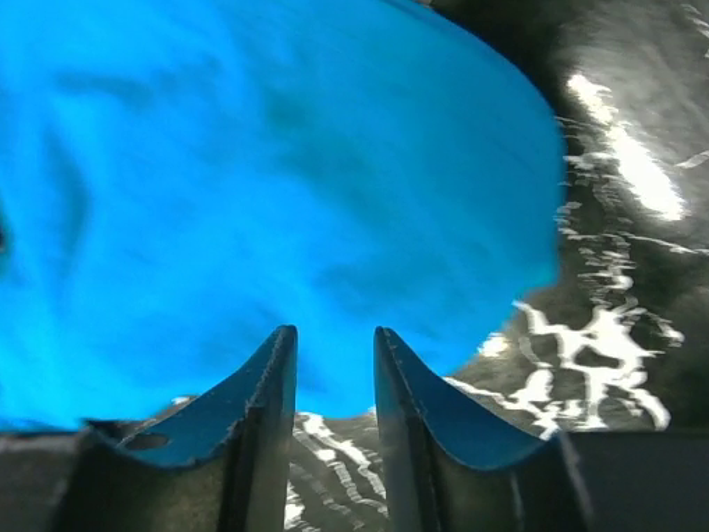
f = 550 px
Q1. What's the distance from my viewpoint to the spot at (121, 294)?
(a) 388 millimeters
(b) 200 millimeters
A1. (b) 200 millimeters

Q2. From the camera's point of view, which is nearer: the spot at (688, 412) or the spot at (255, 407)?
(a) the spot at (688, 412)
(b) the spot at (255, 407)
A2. (b) the spot at (255, 407)

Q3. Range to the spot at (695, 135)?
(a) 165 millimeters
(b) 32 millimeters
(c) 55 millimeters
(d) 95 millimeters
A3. (a) 165 millimeters

